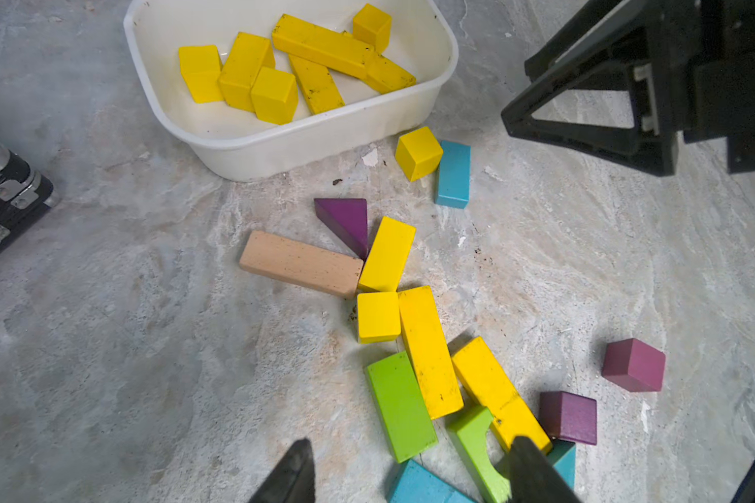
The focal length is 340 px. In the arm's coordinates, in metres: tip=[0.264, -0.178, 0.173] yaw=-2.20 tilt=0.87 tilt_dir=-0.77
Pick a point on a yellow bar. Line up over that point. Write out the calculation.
Yellow bar: at (426, 344)
Going straight down, the gripper lands at: (375, 422)
Gap right in the picture ≈ 0.037 m
Gap up in the picture ≈ 0.050 m
Picture right, in the arm's axes = (cos(yaw), sin(yaw)) = (cos(-2.20), sin(-2.20)) = (-0.589, -0.808)
Picture up, in the arm's axes = (-sin(yaw), cos(yaw)) = (0.808, -0.589)
Move = gap right * picture right + gap up * picture up = 0.037 * (-0.589, -0.808) + 0.050 * (0.808, -0.589) = (0.019, -0.059) m
Goal = tip + move = (0.264, -0.178) + (0.019, -0.059) = (0.283, -0.237) m
Length of the move = sqrt(0.019^2 + (-0.059)^2) = 0.062 m
Lined up before the move (within 0.02 m)? 0.062 >= 0.02, so no
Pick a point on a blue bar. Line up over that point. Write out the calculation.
Blue bar: at (456, 158)
Going straight down, the gripper lands at: (375, 422)
Gap right in the picture ≈ 0.068 m
Gap up in the picture ≈ 0.213 m
Picture right, in the arm's axes = (cos(yaw), sin(yaw)) = (cos(-2.20), sin(-2.20)) = (-0.589, -0.808)
Picture up, in the arm's axes = (-sin(yaw), cos(yaw)) = (0.808, -0.589)
Move = gap right * picture right + gap up * picture up = 0.068 * (-0.589, -0.808) + 0.213 * (0.808, -0.589) = (0.132, -0.180) m
Goal = tip + move = (0.264, -0.178) + (0.132, -0.180) = (0.396, -0.358) m
Length of the move = sqrt(0.132^2 + (-0.180)^2) = 0.223 m
Lined up before the move (within 0.02 m)? 0.223 >= 0.02, so no
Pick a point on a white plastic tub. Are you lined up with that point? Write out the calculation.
White plastic tub: at (192, 8)
Going straight down, the gripper lands at: (375, 422)
Gap right in the picture ≈ -0.167 m
Gap up in the picture ≈ 0.301 m
Picture right, in the arm's axes = (cos(yaw), sin(yaw)) = (cos(-2.20), sin(-2.20)) = (-0.589, -0.808)
Picture up, in the arm's axes = (-sin(yaw), cos(yaw)) = (0.808, -0.589)
Move = gap right * picture right + gap up * picture up = -0.167 * (-0.589, -0.808) + 0.301 * (0.808, -0.589) = (0.342, -0.042) m
Goal = tip + move = (0.264, -0.178) + (0.342, -0.042) = (0.606, -0.220) m
Length of the move = sqrt(0.342^2 + (-0.042)^2) = 0.345 m
Lined up (within 0.02 m)? 0.345 >= 0.02, so no
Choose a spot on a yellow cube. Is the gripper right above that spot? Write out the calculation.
Yellow cube: at (199, 59)
Going straight down, the gripper lands at: (375, 422)
Gap right in the picture ≈ -0.160 m
Gap up in the picture ≈ 0.266 m
Picture right, in the arm's axes = (cos(yaw), sin(yaw)) = (cos(-2.20), sin(-2.20)) = (-0.589, -0.808)
Picture up, in the arm's axes = (-sin(yaw), cos(yaw)) = (0.808, -0.589)
Move = gap right * picture right + gap up * picture up = -0.160 * (-0.589, -0.808) + 0.266 * (0.808, -0.589) = (0.309, -0.027) m
Goal = tip + move = (0.264, -0.178) + (0.309, -0.027) = (0.573, -0.205) m
Length of the move = sqrt(0.309^2 + (-0.027)^2) = 0.310 m
Lined up (within 0.02 m)? 0.310 >= 0.02, so no
